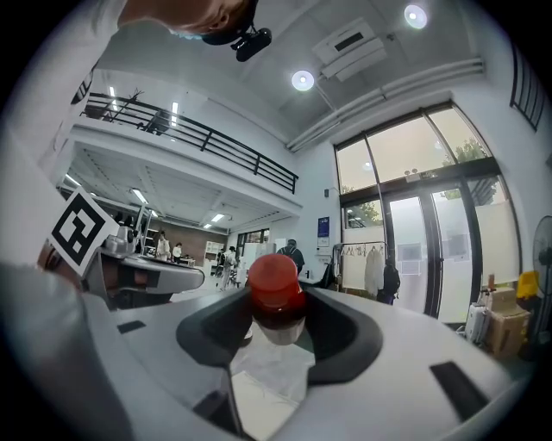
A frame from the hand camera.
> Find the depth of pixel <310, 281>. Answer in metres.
Roughly 2.478 m from the viewpoint.
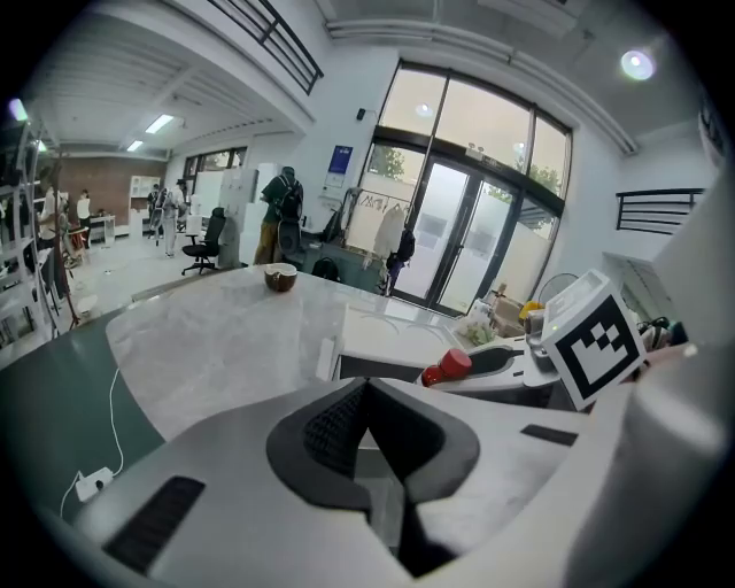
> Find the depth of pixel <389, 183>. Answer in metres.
Roughly 2.492 m from the viewpoint.
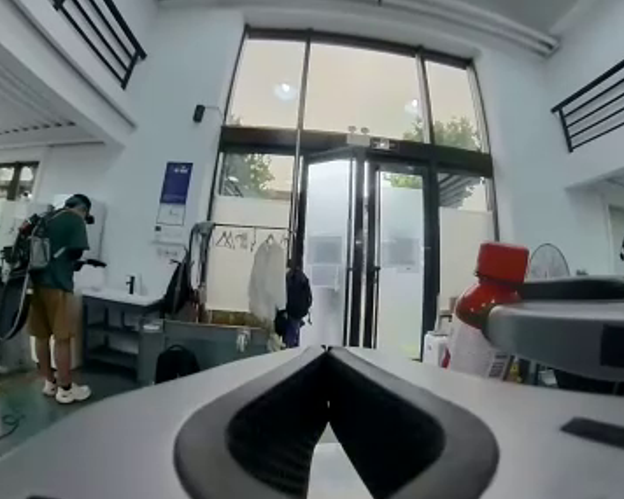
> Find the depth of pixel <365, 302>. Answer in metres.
Roughly 2.886 m from the viewpoint.
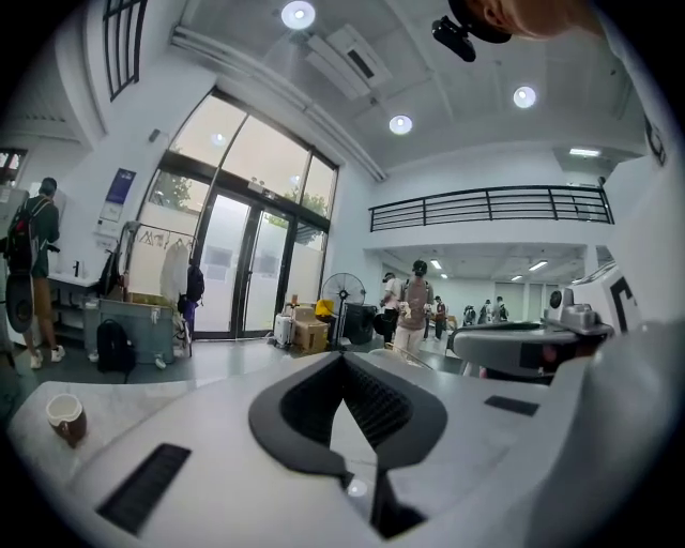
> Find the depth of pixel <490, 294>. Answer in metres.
Roughly 5.142 m from the viewpoint.
